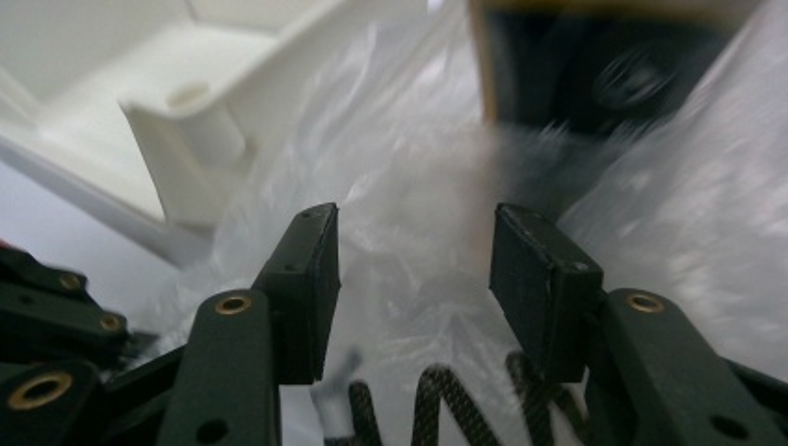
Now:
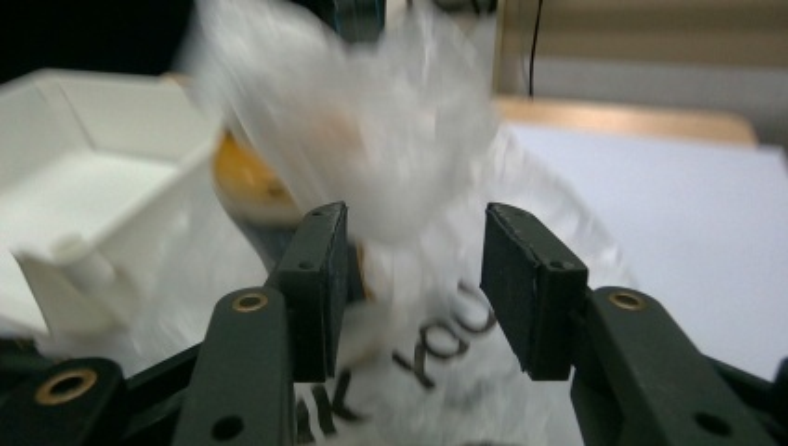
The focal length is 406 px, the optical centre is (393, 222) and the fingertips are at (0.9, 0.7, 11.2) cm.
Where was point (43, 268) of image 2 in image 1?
[157, 126]
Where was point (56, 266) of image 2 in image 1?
[174, 121]
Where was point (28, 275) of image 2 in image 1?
[139, 137]
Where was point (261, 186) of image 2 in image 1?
out of view
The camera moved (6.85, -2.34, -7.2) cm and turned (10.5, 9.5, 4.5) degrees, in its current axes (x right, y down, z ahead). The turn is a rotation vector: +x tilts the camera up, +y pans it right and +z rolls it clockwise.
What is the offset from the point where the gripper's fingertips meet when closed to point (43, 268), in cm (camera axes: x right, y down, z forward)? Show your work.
Same point in image 1: (157, 126)
Lens distortion: small
Corrected for the turn = (157, 126) rotated by (-10.5, -9.5, -4.5) degrees = (59, 219)
Parallax in y = 219 - 268 = -49 px
Pixels from centre = 219 - 222 = -3 px
Depth = (focal length · move down - pixels from centre · move ahead) / parallax = (406 · (-2.34) - (-3) · (-7.2)) / (-49) = (-950.04 - 21.6) / (-49) = -971.64 / (-49) = 19.8 cm
Right of the camera ≈ -17.3 cm
Down from the camera ≈ 2.3 cm
Offset = (right, down, depth) - fingertips = (-17.3, 2.3, 19.8) - (0.9, 0.7, 11.2) = (-18.2, 1.6, 8.6) cm
If I closed now, would that point be between the fingertips? no
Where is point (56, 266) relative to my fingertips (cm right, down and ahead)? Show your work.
Same point in image 1: (174, 121)
Lens distortion: small
Corrected for the turn = (174, 121) rotated by (-10.5, -9.5, -4.5) degrees = (80, 212)
Parallax in y = 212 - 266 = -54 px
Pixels from centre = 212 - 222 = -10 px
Depth = (focal length · move down - pixels from centre · move ahead) / parallax = (406 · (-2.34) - (-10) · (-7.2)) / (-54) = (-950.04 - 72) / (-54) = -1022.04 / (-54) = 18.9 cm
Right of the camera ≈ -15.9 cm
Down from the camera ≈ 2.1 cm
Offset = (right, down, depth) - fingertips = (-15.9, 2.1, 18.9) - (0.9, 0.7, 11.2) = (-16.8, 1.4, 7.7) cm
If I closed now, would that point be between the fingertips? no
